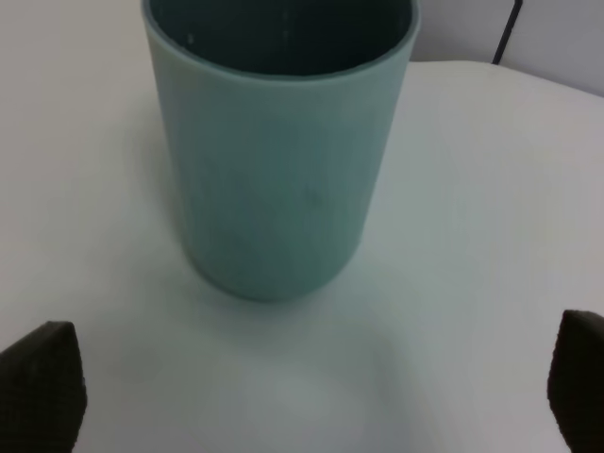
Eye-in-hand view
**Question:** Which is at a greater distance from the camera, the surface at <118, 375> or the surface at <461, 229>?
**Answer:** surface at <461, 229>

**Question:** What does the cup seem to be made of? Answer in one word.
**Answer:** Plastic

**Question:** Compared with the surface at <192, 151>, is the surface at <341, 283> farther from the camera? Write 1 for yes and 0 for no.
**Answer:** 1

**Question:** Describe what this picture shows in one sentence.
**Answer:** A teal cup stands on a plain white surface, with the dark tips of a gripper visible at the lower left and right edges.

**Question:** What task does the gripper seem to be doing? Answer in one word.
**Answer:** Grasping

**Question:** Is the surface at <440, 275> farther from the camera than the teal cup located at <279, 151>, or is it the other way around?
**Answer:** surface at <440, 275>

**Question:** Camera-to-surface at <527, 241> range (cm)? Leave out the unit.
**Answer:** 24.6

